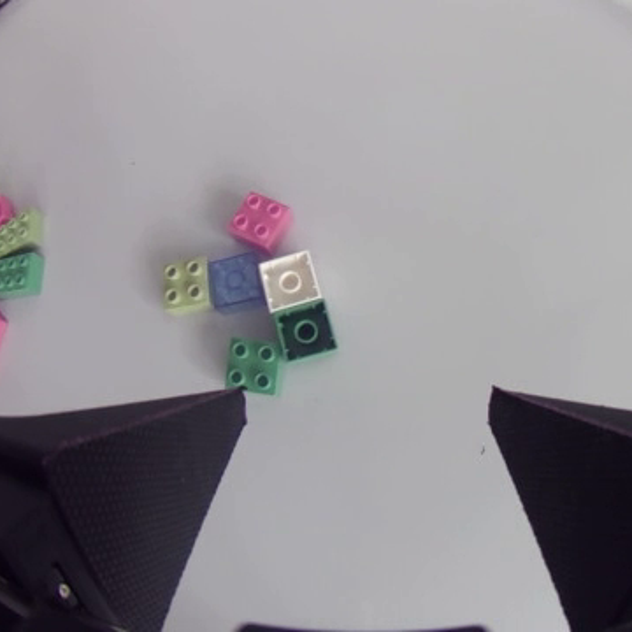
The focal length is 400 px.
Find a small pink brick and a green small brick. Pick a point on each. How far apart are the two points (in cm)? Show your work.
Small pink brick: at (260, 220), depth ≈ 24.5 cm
Green small brick: at (253, 357), depth ≈ 22.3 cm
Offset in the image plane ≈ 8.4 cm
Depth offset = 24.5 - 22.3 = 2.2 cm
Straight-line distance = √(offset in the image plane² + depth offset²) = √(8.4² + 2.2²) = 8.7 cm
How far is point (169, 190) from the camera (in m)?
0.270
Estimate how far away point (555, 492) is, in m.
0.076
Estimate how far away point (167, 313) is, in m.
0.247
